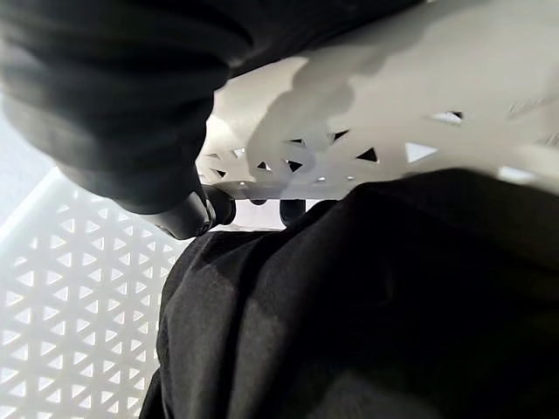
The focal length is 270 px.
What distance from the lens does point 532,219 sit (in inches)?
2.65

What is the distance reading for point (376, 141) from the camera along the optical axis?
7.2 centimetres

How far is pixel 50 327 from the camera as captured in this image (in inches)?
5.87

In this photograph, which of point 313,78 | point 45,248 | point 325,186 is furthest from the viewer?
point 45,248

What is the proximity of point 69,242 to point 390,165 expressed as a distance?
163 millimetres

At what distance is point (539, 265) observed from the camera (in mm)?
71

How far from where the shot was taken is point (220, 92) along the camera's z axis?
79 millimetres

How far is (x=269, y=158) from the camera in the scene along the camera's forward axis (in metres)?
0.10

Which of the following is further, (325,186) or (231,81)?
(325,186)

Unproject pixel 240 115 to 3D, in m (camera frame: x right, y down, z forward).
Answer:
(-0.008, -0.032, 0.083)

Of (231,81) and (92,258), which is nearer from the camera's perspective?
(231,81)

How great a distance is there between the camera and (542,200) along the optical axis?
0.07m

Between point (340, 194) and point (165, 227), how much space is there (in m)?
0.06

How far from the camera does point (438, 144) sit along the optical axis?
0.215ft

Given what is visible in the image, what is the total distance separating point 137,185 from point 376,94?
5.8cm

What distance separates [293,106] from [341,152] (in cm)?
2.0

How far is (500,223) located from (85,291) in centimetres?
19.3

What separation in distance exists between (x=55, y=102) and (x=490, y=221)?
0.10m

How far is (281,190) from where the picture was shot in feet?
0.37

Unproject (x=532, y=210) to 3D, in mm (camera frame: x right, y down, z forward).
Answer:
(65, -3, 67)

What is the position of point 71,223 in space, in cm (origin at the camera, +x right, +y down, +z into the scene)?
(-10.7, 0.0, 15.1)

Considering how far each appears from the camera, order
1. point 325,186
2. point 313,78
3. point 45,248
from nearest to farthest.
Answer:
1. point 313,78
2. point 325,186
3. point 45,248

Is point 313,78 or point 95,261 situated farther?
point 95,261
